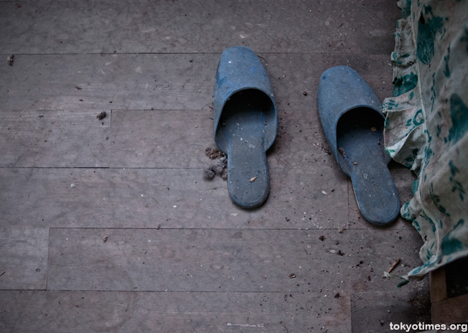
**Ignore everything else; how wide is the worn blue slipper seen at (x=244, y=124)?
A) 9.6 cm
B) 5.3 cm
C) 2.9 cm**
A)

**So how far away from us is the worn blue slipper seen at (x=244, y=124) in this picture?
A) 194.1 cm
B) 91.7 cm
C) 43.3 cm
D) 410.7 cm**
B)

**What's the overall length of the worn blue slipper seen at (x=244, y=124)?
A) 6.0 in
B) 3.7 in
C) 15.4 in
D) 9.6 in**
D)

